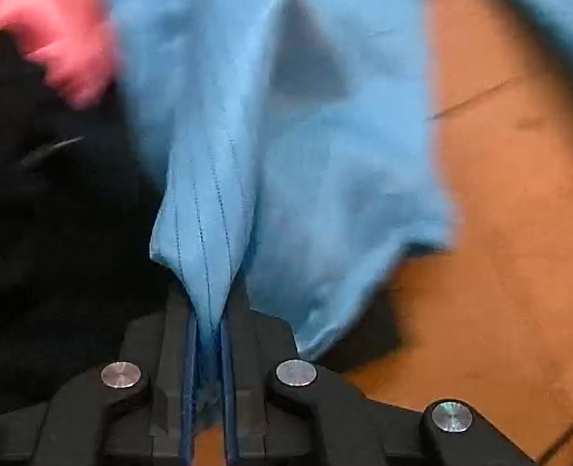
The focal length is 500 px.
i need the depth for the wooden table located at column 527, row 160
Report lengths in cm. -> The depth is 23.5 centimeters.
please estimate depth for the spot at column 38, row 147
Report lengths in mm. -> Maybe 159 millimeters.
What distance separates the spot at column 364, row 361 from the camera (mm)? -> Depth: 204 millimeters.
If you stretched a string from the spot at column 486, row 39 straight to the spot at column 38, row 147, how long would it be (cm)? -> Around 22.9 centimeters, point to point.
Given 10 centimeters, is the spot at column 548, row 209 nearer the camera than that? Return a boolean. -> false
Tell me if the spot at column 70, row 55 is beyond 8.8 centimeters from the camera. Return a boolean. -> true
